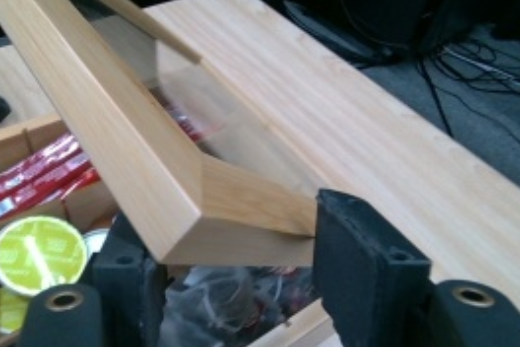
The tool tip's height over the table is 20 centimetres.
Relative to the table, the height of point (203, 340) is 6 centimetres.
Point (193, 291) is 7 centimetres above the table.
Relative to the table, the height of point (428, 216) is 0 centimetres.
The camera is 29 centimetres above the table.
